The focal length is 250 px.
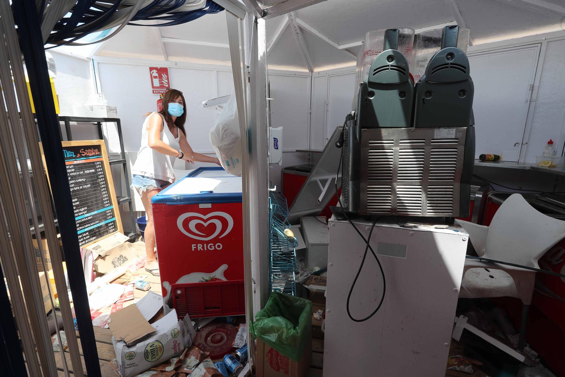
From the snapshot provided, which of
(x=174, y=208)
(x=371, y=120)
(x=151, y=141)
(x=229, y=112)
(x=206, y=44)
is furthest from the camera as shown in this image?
(x=206, y=44)

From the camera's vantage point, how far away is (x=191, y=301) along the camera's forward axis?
1.75 meters

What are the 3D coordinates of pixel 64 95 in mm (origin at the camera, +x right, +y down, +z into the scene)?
(-2316, -991, 2709)

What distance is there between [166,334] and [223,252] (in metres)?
0.56

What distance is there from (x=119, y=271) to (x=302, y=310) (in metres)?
1.87

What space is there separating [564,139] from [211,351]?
353 cm

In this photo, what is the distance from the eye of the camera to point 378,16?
2.62 metres

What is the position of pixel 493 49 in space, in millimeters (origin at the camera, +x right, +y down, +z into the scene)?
(2158, -1421, 2602)

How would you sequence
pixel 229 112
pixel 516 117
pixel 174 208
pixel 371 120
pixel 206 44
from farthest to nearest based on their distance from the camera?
pixel 206 44 > pixel 516 117 > pixel 174 208 > pixel 229 112 > pixel 371 120

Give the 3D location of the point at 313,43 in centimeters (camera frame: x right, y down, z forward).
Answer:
(41, -190, 334)

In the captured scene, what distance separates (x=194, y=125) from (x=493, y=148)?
138 inches

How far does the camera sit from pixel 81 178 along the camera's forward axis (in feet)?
8.05

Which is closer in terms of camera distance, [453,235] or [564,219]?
[453,235]

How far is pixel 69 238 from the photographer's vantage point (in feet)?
2.27

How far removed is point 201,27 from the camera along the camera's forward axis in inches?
114

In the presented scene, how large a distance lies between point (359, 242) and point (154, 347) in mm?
1299

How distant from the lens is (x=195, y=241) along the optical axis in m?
1.69

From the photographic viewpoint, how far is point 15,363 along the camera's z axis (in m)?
0.64

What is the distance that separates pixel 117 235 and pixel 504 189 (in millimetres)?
4150

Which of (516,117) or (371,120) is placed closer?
(371,120)

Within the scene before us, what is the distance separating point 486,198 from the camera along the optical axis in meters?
2.32

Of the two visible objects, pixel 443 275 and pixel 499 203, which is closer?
pixel 443 275

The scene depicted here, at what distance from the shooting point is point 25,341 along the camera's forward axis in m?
0.65
